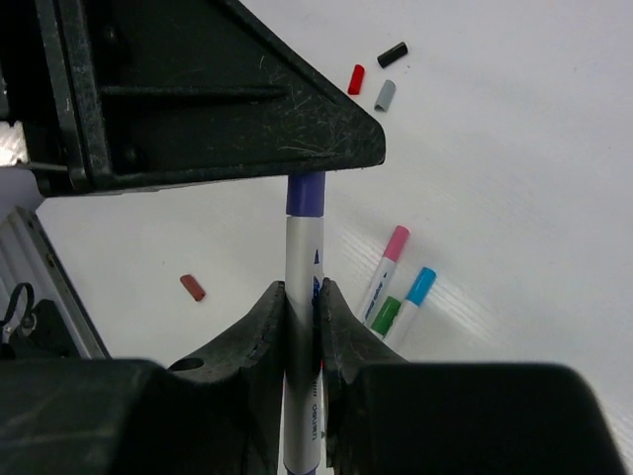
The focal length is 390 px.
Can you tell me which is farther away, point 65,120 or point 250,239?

point 250,239

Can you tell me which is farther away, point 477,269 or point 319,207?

point 477,269

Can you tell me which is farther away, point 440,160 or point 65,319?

point 65,319

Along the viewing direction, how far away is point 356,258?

33.7 cm

